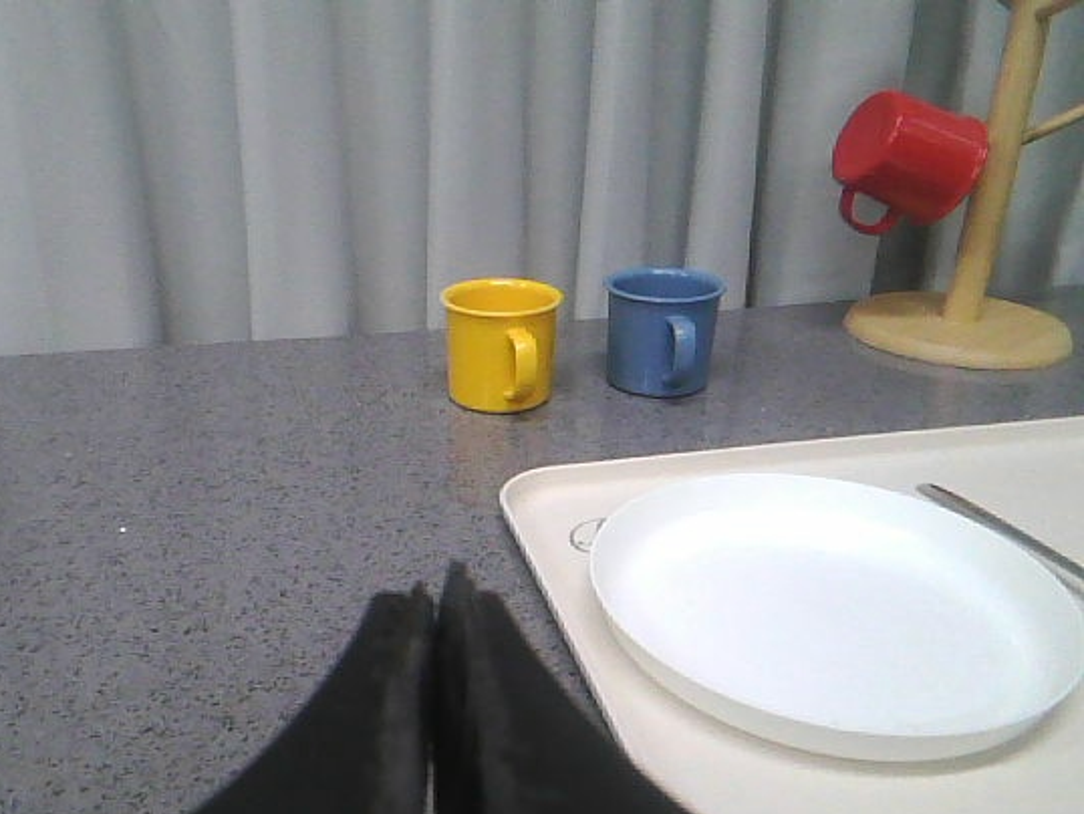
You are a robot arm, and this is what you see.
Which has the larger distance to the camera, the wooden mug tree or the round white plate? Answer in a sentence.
The farther one is the wooden mug tree.
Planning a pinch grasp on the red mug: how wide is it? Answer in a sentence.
I'd say 9.4 cm.
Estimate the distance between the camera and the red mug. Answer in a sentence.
Its depth is about 65.6 cm.
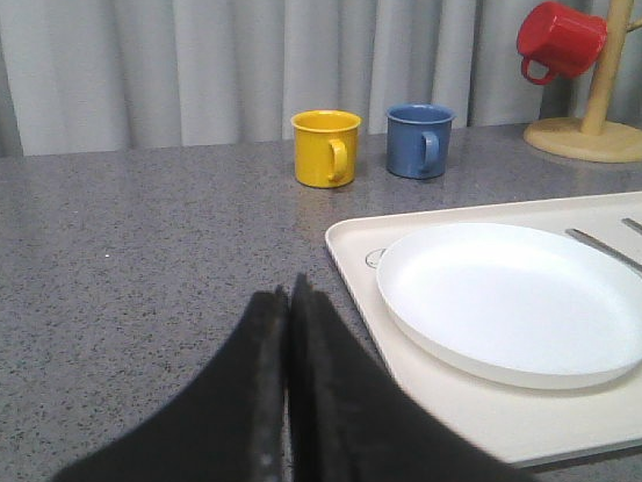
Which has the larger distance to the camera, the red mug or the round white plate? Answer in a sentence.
The farther one is the red mug.
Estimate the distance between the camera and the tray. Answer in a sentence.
Its depth is about 31.4 cm.
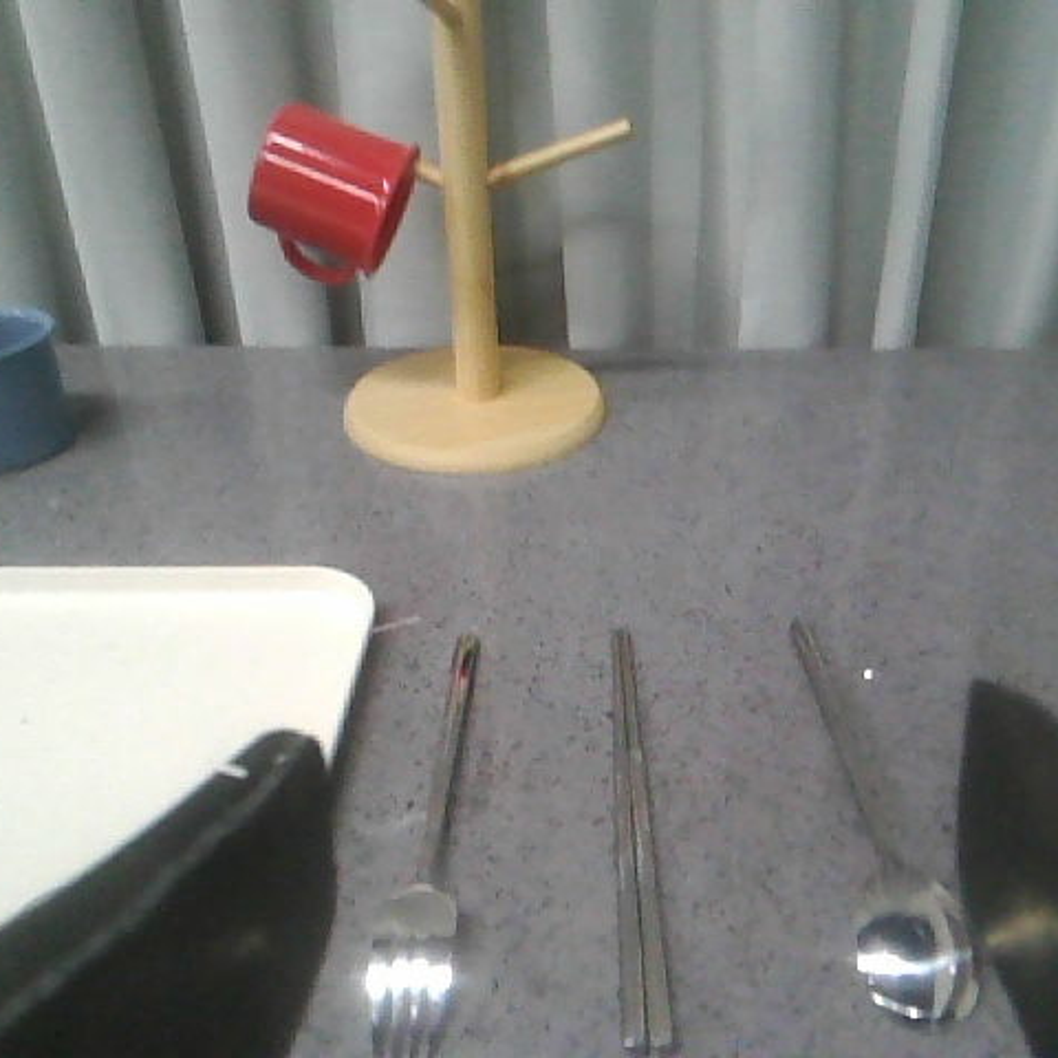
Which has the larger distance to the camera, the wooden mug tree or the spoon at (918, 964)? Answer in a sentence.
The farther one is the wooden mug tree.
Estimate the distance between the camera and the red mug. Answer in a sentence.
Its depth is about 54.0 cm.
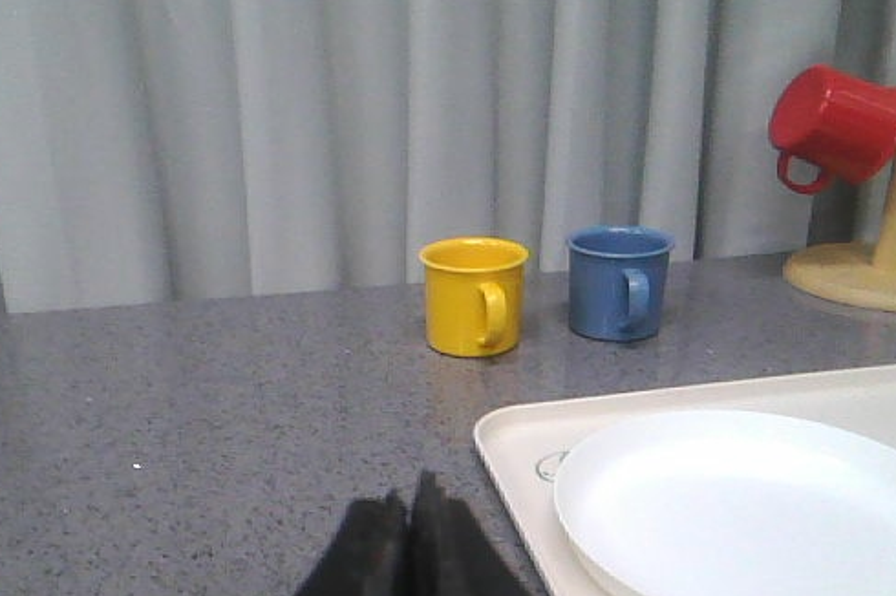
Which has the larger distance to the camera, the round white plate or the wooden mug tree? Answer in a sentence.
The farther one is the wooden mug tree.
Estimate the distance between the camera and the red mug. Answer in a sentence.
Its depth is about 66.5 cm.
